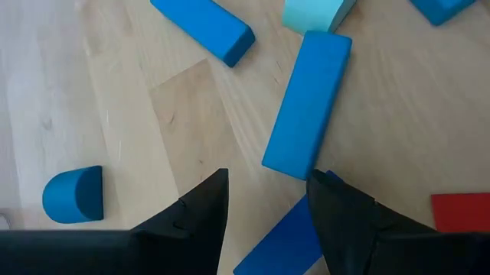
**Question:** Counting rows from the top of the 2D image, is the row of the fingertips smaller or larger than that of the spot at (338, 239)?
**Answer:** smaller

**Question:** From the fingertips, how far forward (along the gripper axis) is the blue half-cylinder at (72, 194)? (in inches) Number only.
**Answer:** 1.5

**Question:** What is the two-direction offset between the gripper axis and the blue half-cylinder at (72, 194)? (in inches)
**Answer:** left: 4.8 and down: 1.2

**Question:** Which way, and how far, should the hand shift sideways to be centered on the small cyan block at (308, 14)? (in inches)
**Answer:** right: 0.9

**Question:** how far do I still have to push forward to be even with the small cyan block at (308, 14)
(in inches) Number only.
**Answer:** 1.9

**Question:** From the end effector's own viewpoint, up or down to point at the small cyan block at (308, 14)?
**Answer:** up

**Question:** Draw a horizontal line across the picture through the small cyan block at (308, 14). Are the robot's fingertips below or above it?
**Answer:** below

